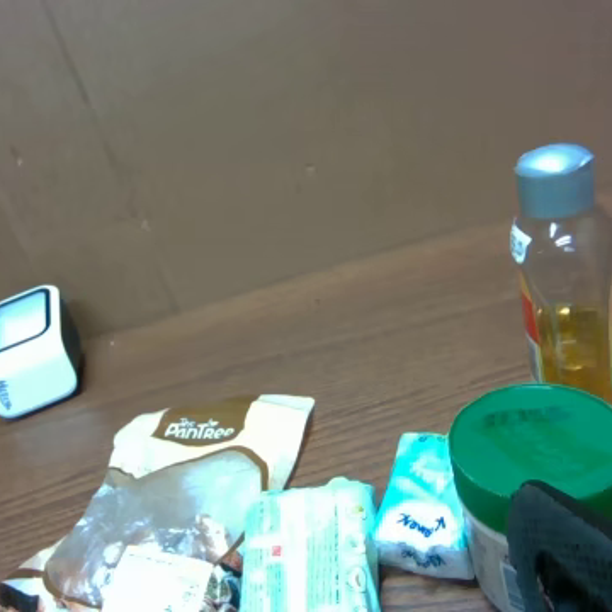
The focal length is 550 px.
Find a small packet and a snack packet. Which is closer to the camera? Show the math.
Small packet: at (422, 524), depth ≈ 26.2 cm
Snack packet: at (203, 456), depth ≈ 37.4 cm
Comparison: 26.2 < 37.4
Closer to the camera: small packet
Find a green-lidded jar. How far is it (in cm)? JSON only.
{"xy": [539, 432], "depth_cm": 21.4}
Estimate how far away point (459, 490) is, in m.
0.219
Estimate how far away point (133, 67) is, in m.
0.547
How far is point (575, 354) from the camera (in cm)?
26.4
